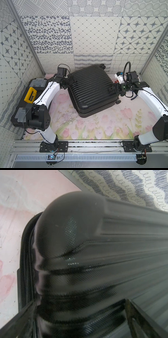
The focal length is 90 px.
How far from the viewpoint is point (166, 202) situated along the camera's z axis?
0.33m

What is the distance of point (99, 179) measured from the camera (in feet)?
1.01

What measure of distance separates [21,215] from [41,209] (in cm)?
5.1

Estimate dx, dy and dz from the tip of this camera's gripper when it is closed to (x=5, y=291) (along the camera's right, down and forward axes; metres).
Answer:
(-0.172, 0.029, 0.111)

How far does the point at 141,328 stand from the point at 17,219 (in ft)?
0.92

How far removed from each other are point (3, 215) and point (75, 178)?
0.800 feet

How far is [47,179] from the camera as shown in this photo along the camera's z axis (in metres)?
0.26

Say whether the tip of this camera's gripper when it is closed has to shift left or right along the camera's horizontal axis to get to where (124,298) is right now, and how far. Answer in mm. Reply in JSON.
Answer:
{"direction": "right", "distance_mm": 51}

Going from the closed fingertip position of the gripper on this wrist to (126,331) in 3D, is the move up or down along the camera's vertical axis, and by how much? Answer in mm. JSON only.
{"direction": "down", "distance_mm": 29}

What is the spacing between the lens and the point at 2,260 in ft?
0.67

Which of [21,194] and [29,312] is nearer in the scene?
[29,312]

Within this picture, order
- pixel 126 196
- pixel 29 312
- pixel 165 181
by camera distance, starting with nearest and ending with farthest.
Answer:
pixel 29 312 → pixel 165 181 → pixel 126 196

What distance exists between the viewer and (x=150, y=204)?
0.35 meters

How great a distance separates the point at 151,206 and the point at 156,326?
42.2 cm

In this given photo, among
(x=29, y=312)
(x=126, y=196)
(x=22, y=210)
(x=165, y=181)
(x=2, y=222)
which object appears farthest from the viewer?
(x=126, y=196)

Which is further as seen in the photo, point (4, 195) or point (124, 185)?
point (124, 185)

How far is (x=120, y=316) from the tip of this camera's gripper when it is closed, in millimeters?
45

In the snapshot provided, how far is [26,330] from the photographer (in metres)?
0.08

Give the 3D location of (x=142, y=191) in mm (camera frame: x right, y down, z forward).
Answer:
(193, -195, 314)

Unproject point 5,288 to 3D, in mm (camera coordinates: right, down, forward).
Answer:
(-175, 72, 206)

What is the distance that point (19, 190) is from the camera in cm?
22.1

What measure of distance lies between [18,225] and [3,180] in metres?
0.10

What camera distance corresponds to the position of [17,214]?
21.9 centimetres

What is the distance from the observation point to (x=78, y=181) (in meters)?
0.32

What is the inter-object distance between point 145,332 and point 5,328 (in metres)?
0.10

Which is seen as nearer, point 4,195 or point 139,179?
point 4,195

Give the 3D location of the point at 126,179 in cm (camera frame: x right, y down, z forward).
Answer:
(13.3, -21.6, 29.1)
